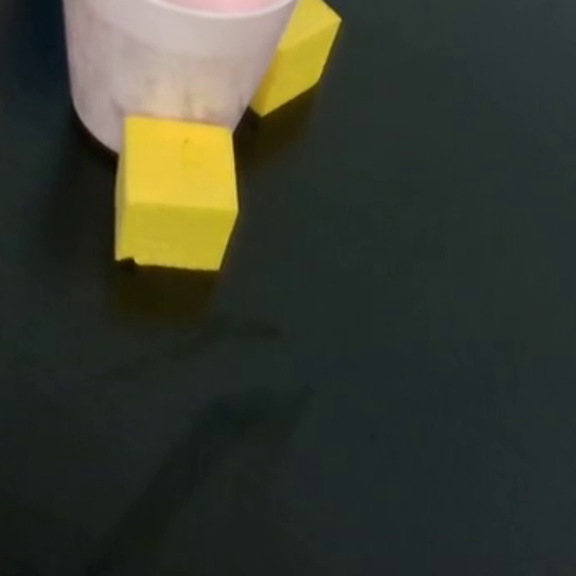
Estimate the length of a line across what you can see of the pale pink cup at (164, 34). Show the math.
True span ≈ 7.1 cm
Endpoints: (67, 34), (281, 34)
Span in the image = 281 − 67 = 214 px
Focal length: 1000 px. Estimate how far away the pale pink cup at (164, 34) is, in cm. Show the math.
Distance = focal length × true span ÷ span in the image = 1000 × 7.1 ÷ 214 = 33.2 cm
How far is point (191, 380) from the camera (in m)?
0.331
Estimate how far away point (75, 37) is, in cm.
33.3
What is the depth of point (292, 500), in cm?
32.3
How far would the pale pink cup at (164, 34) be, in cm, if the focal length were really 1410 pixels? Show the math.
Distance = focal length × true span ÷ span in the image = 1410 × 7.1 ÷ 214 = 46.8 cm
